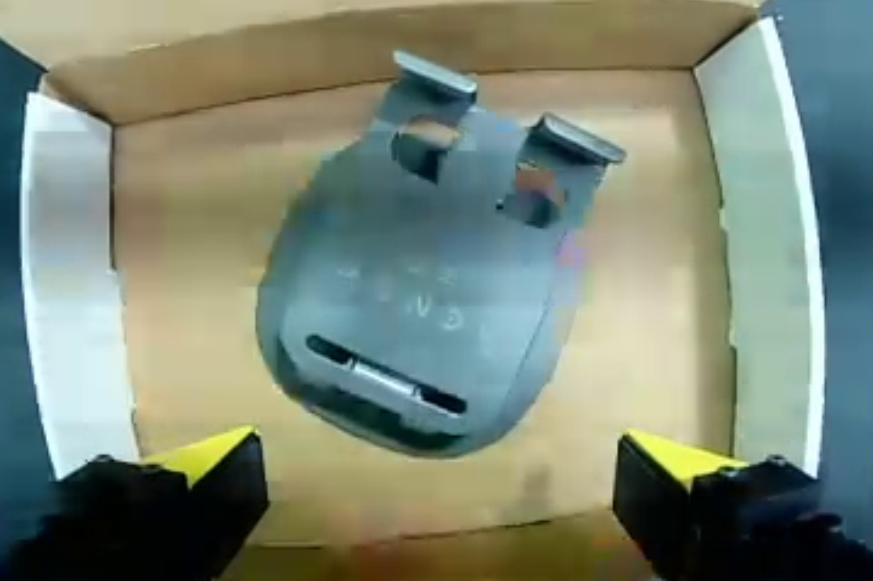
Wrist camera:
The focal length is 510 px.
need width of the metal phone stand ~7.8 cm
How far is the box from me, looking through this camera? ~11.4 cm
Work out how far the box near (71, 271) is from the metal phone stand near (424, 290). ~9.7 cm
